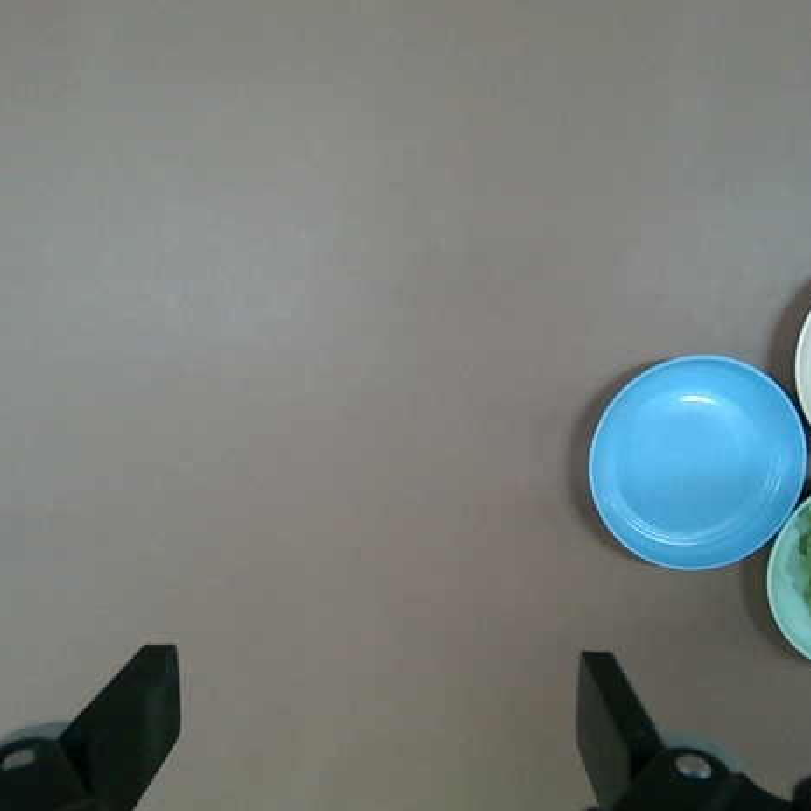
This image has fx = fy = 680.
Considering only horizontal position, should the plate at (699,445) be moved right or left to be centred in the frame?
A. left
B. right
A.
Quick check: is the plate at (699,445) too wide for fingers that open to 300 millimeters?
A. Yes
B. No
B.
